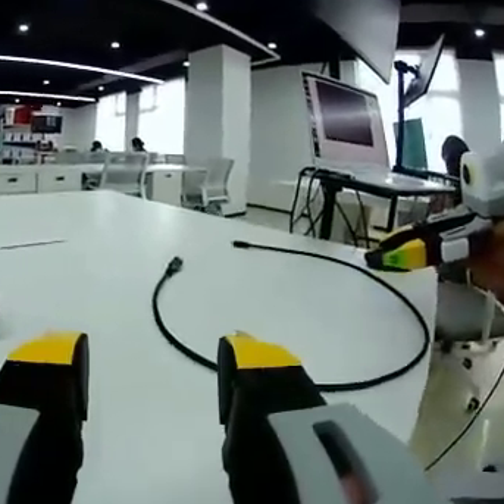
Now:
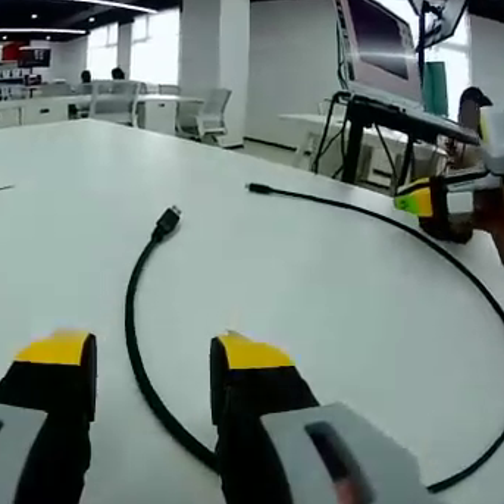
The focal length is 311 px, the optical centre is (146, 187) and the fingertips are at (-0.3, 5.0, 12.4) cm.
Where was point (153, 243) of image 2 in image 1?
[166, 277]
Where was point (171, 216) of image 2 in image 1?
[177, 261]
